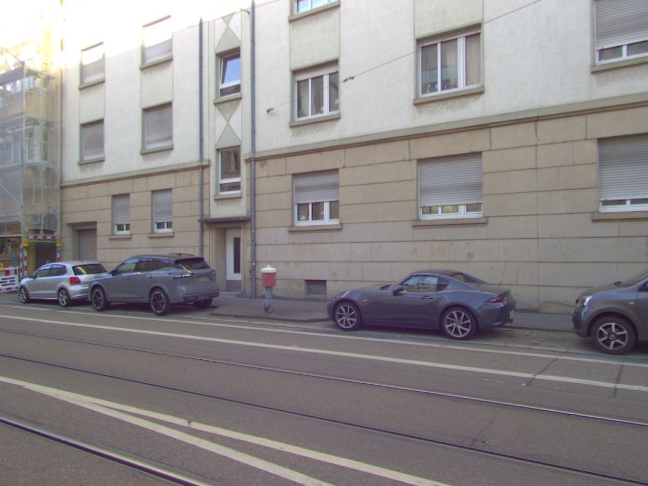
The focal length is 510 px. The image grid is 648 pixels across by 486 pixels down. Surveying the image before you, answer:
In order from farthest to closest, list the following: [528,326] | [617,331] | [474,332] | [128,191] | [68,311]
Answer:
[128,191], [68,311], [528,326], [474,332], [617,331]

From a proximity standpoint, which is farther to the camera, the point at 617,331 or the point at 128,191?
the point at 128,191

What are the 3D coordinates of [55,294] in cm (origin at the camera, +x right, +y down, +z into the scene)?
(-878, 165, 1611)

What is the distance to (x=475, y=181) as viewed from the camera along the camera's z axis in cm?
1328

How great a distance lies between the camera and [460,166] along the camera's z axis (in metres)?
13.5

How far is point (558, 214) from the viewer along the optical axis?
12128 mm

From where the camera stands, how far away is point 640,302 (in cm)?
807

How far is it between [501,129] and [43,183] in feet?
63.1

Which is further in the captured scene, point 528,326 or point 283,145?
point 283,145

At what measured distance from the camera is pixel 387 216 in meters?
14.3

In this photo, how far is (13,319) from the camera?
1282cm

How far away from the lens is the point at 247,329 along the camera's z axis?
11236 millimetres

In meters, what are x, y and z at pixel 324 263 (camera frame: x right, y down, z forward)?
(-0.02, 0.60, 15.30)

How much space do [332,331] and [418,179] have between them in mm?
5232

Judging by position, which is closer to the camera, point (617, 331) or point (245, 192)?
point (617, 331)

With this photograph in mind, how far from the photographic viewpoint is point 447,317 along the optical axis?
31.7 feet

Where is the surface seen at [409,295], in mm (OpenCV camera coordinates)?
(1650, 996, 9991)

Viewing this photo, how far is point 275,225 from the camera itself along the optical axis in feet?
53.4

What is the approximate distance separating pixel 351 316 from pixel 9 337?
676 cm

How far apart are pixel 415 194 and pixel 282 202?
436 centimetres

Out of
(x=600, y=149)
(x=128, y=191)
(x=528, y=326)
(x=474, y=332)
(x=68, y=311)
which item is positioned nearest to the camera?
(x=474, y=332)

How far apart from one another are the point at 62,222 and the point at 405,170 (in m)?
16.4

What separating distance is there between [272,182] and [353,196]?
301cm
